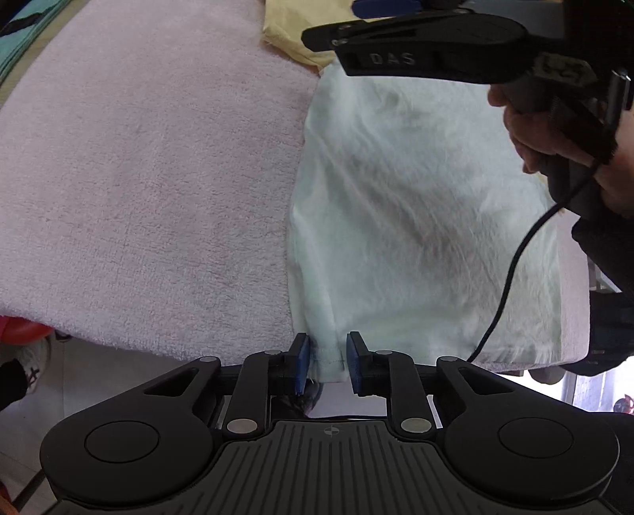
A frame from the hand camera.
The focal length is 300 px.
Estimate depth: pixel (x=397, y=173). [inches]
8.4
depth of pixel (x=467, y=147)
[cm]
25.9
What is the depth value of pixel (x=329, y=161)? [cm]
19.0
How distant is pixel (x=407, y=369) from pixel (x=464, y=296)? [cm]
16.5
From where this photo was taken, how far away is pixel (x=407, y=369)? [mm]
86
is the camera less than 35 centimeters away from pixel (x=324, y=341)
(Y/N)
Y
